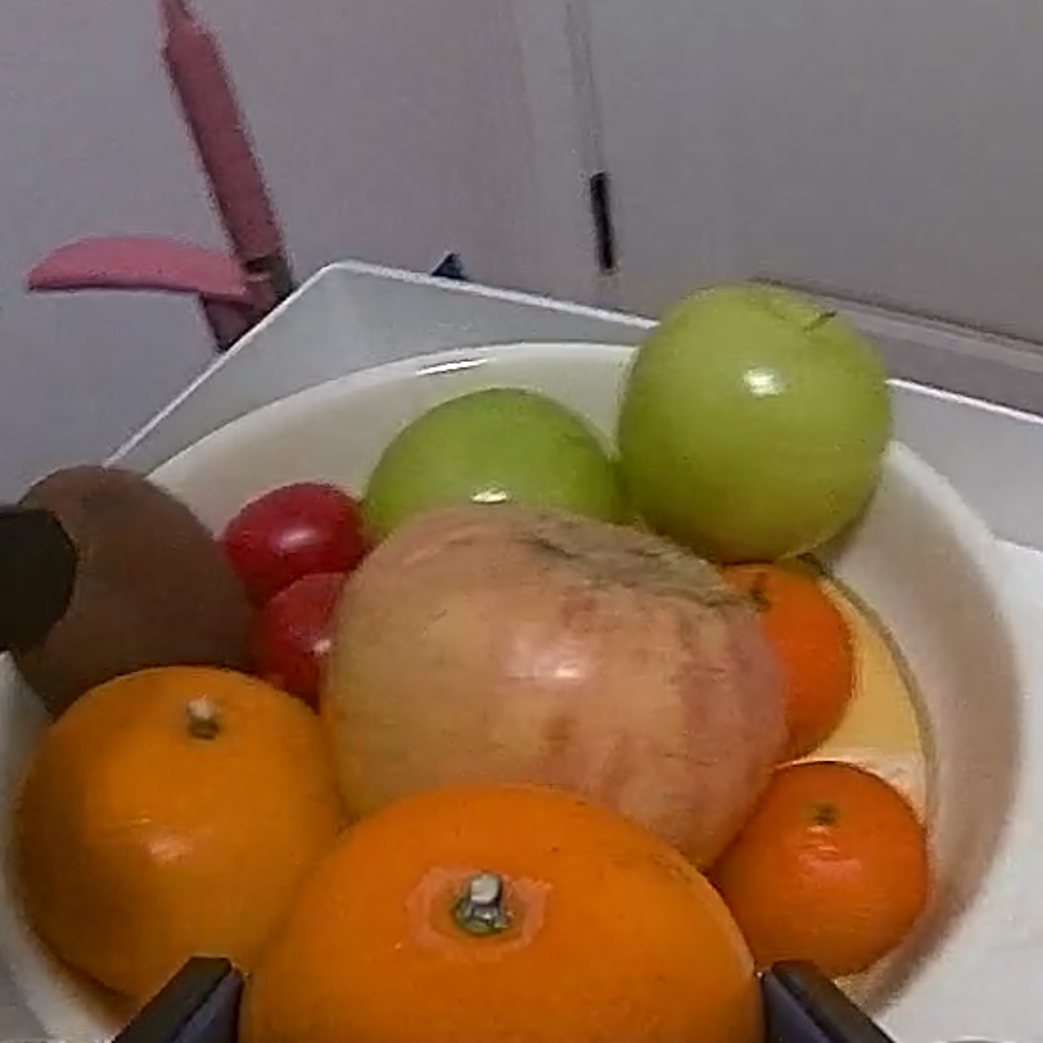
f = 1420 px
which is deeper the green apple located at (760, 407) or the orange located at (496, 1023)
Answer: the green apple
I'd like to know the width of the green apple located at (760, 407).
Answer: about 5.2 cm
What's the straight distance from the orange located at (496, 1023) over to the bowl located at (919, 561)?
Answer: about 19.1 cm
